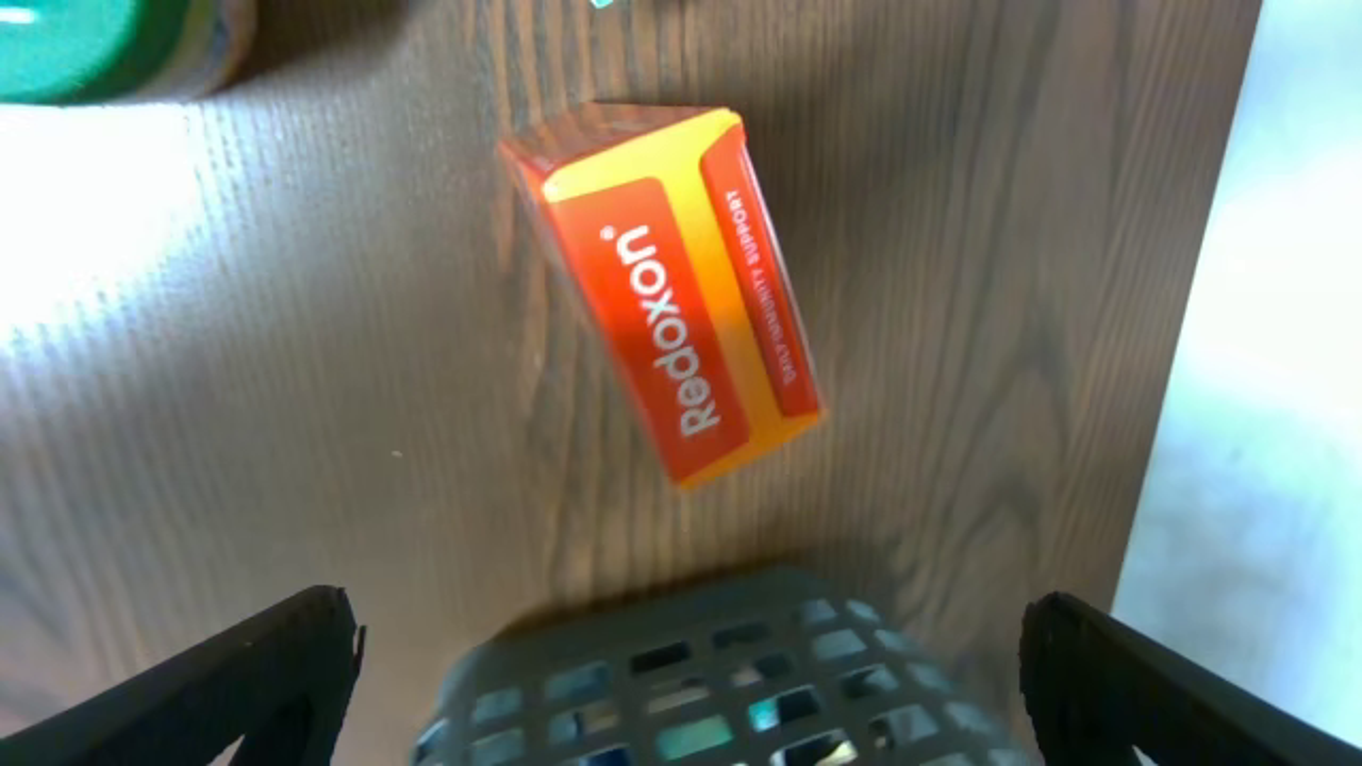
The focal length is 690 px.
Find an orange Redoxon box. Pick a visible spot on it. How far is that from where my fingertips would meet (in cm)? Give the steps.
Where the fingertips would meet: pixel (680, 629), depth ≈ 9.5 cm
Orange Redoxon box: pixel (635, 179), depth ≈ 11.9 cm
Forward = object depth - fingertip depth = 11.9 - 9.5 = 2.4 cm
Right of the fingertips ≈ -0.8 cm
Down from the fingertips ≈ -6.9 cm
Distance = sqrt(forward^2 + right^2 + down^2) = sqrt(2.4^2 + (-0.8)^2 + (-6.9)^2) = 7.3 cm
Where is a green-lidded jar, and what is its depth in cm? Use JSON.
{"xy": [92, 52], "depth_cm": 13.5}
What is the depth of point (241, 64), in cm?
21.3
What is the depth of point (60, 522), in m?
0.248
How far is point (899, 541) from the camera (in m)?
0.373
